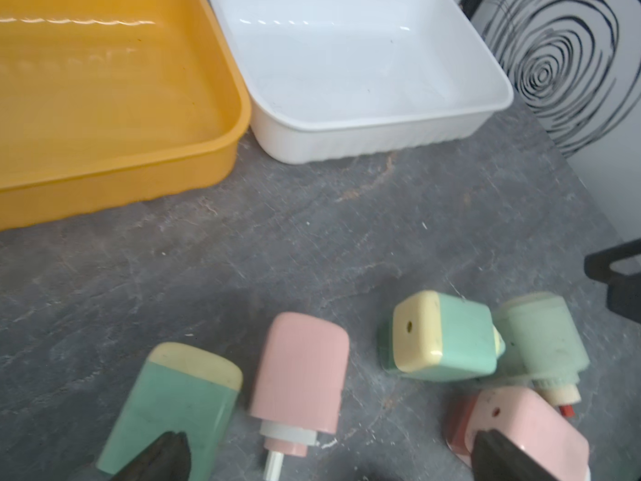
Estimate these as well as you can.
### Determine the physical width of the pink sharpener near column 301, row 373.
It measures about 53 mm.

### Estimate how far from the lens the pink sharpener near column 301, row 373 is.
Roughly 188 mm.

